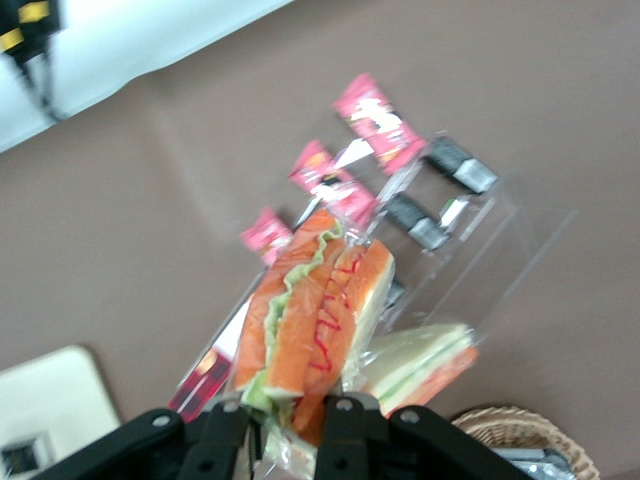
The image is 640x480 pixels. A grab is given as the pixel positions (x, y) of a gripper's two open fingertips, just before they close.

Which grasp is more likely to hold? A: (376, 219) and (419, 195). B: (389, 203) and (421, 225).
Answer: A

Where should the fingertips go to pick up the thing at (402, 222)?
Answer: [[398, 238], [428, 202]]

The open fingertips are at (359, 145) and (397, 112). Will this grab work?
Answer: Yes

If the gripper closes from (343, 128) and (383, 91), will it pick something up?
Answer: Yes

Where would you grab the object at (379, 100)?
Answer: [[356, 145], [398, 109]]

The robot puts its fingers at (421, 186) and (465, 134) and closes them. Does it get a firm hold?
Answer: Yes

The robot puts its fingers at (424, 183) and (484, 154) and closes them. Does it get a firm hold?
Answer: Yes

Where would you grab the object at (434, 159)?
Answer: [[439, 188], [469, 149]]

